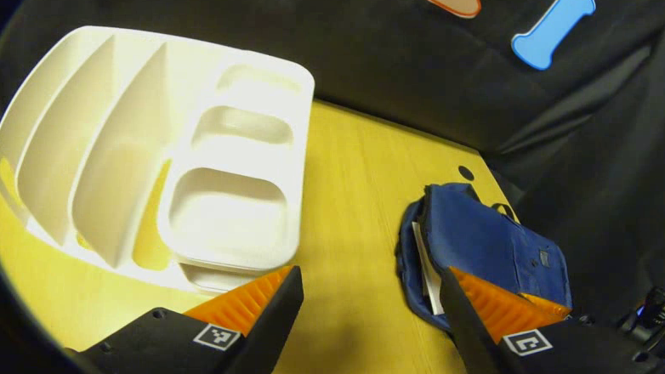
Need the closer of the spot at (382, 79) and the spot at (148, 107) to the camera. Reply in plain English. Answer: In the depth comparison of the spot at (382, 79) and the spot at (148, 107), the closer one is the spot at (148, 107).
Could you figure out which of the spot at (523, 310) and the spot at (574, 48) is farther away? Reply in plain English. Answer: Given the spot at (523, 310) and the spot at (574, 48), the farther one from the lens is the spot at (574, 48).
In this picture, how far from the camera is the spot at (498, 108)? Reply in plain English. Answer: Seen from the camera, the spot at (498, 108) lies at a depth of 533 millimeters.
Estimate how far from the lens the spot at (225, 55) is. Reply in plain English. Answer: In camera coordinates, the spot at (225, 55) has a depth of 243 millimeters.
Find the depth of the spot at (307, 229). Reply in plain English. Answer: The spot at (307, 229) lies at roughly 378 millimeters from the camera.
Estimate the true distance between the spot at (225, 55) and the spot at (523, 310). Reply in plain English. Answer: The 3D distance between the spot at (225, 55) and the spot at (523, 310) comes to 330 millimeters.
